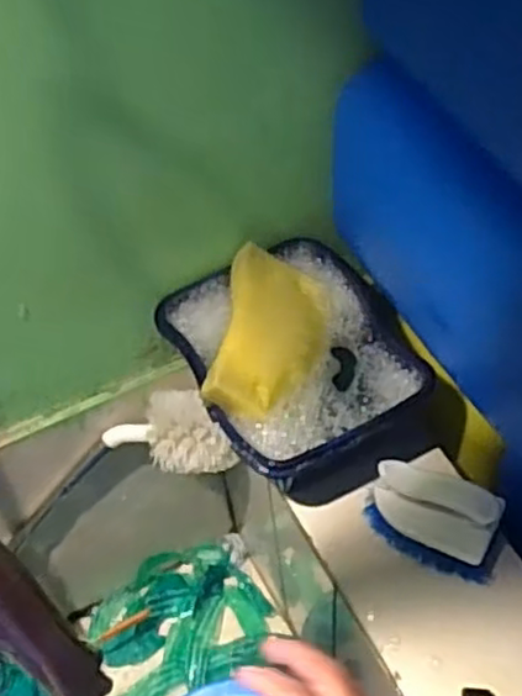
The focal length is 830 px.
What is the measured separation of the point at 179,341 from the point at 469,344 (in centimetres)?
24.1

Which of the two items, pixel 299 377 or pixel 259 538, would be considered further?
pixel 259 538

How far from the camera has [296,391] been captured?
0.642 m

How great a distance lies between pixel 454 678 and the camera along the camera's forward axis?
565mm

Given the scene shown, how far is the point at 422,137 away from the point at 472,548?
0.292 metres

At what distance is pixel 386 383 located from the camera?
0.637m

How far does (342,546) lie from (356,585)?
0.033m

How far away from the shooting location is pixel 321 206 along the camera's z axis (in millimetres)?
707

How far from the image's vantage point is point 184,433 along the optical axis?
0.735 meters

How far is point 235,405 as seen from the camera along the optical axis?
618 mm

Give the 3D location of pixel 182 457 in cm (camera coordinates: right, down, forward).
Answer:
(-6.9, 9.7, 72.9)

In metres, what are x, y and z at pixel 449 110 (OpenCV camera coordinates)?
(0.116, -0.145, 0.518)

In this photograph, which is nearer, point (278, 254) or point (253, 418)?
point (253, 418)

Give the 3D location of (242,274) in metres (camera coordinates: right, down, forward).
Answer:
(-0.014, -0.058, 0.679)

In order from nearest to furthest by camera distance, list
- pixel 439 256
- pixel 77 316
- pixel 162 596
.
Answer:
pixel 439 256
pixel 77 316
pixel 162 596

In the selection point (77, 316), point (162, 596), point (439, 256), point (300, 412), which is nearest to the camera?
point (439, 256)

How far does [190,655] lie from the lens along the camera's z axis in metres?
0.950

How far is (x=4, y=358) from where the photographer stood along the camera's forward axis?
688 millimetres

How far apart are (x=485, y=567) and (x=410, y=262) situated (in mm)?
232

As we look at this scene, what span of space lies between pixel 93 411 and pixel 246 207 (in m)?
0.228

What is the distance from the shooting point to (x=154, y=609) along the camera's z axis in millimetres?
983

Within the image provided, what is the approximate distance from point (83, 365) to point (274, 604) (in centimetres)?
42.9

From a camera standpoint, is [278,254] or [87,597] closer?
[278,254]
